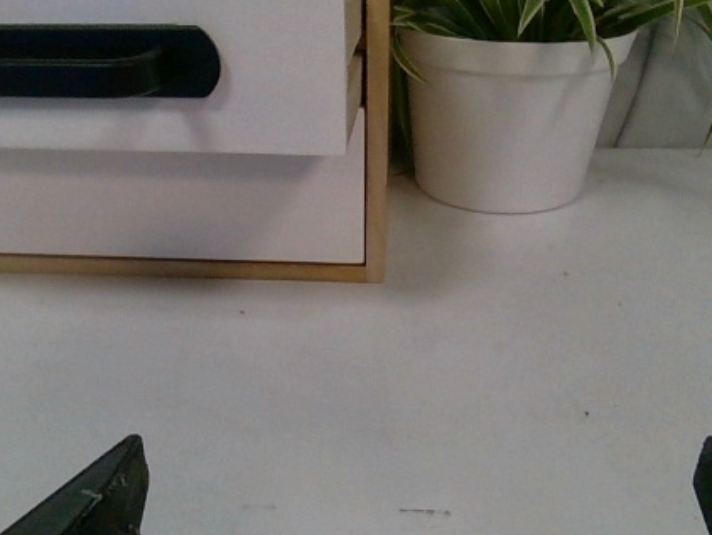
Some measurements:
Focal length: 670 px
Question: Between pixel column 2, row 294 and pixel column 665, row 223, how far is it? I need it in mm. No need to be exact.
Answer: 474 millimetres.

Question: How far off is pixel column 534, row 86 from whoever took this picture? I need it in mm. No need to be exact.
Answer: 465 millimetres.

Question: what is distance of pixel column 301, row 152 to the camera
I need it in mm. No need to be exact.
Answer: 304 millimetres.

Question: From the camera, how far is pixel column 426, row 196? I need it in mm. No need to be exact.
Answer: 565 millimetres.

Question: Given pixel column 184, row 22 and pixel column 665, row 223, return the one closer to the camera.
Answer: Pixel column 184, row 22.

Question: Tell me the distance from the viewpoint to pixel column 2, row 294. I need it in mm. No need to be exact.
Answer: 423 millimetres.

Question: What's the camera depth reading for pixel column 685, row 260? I need it in mm. No need to be exact.
Answer: 466 millimetres.

